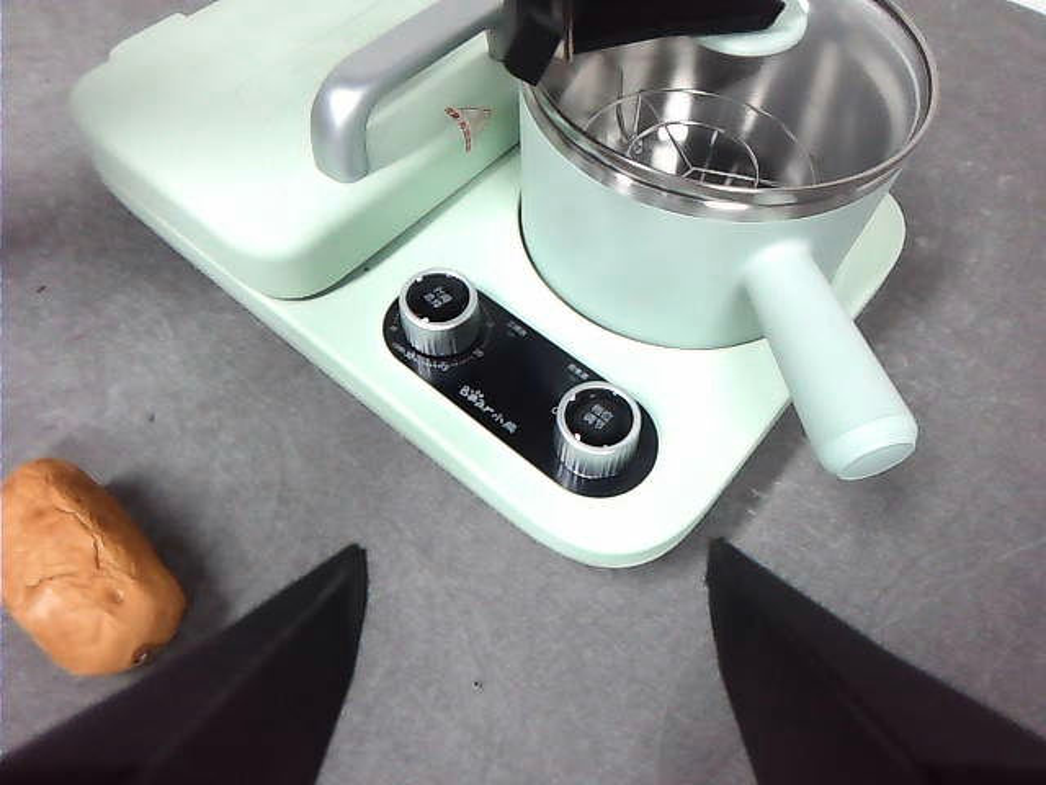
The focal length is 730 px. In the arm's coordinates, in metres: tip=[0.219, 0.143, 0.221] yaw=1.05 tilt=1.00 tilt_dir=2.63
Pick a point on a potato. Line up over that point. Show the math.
Potato: pixel (82, 565)
Going straight down, the gripper lands at: (540, 772)
Gap right in the image ≈ -0.171 m
Gap up in the image ≈ 0.060 m
Image right, in the arm's axes = (cos(yaw), sin(yaw)) = (cos(1.05), sin(1.05)) = (0.498, 0.867)
Image up, in the arm's axes = (-sin(yaw), cos(yaw)) = (-0.867, 0.498)
Move = gap right * image right + gap up * image up = -0.171 * (0.498, 0.867) + 0.060 * (-0.867, 0.498) = (-0.137, -0.118) m
Goal = tip + move = (0.219, 0.143) + (-0.137, -0.118) = (0.082, 0.025) m
Length of the move = sqrt((-0.137)^2 + (-0.118)^2) = 0.181 m
Lined up before the move (within 0.02 m)? 0.181 >= 0.02, so no
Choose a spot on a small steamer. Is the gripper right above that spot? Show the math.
Small steamer: pixel (687, 229)
Going straight down, the gripper lands at: (540, 772)
Gap right in the image ≈ 0.052 m
Gap up in the image ≈ 0.152 m
Image right, in the arm's axes = (cos(yaw), sin(yaw)) = (cos(1.05), sin(1.05)) = (0.498, 0.867)
Image up, in the arm's axes = (-sin(yaw), cos(yaw)) = (-0.867, 0.498)
Move = gap right * image right + gap up * image up = 0.052 * (0.498, 0.867) + 0.152 * (-0.867, 0.498) = (-0.106, 0.121) m
Goal = tip + move = (0.219, 0.143) + (-0.106, 0.121) = (0.113, 0.264) m
Length of the move = sqrt((-0.106)^2 + 0.121^2) = 0.161 m
Lined up (within 0.02 m)? 0.161 >= 0.02, so no
